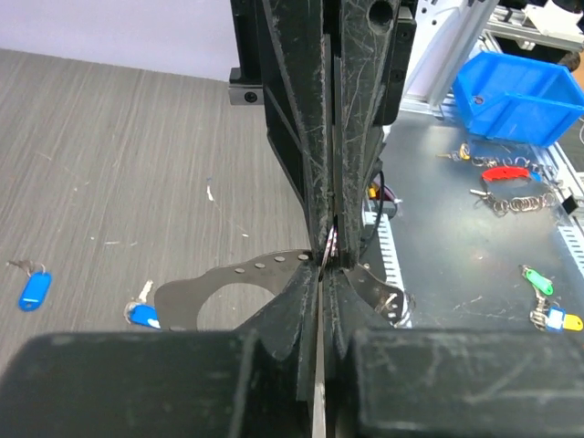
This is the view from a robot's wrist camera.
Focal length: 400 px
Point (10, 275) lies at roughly 0.483 m from the camera.
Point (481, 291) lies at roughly 0.569 m from the camera.
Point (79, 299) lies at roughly 0.478 m from the camera.
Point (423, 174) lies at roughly 0.704 m from the camera.
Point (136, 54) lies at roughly 0.748 m from the camera.
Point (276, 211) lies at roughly 0.603 m from the camera.
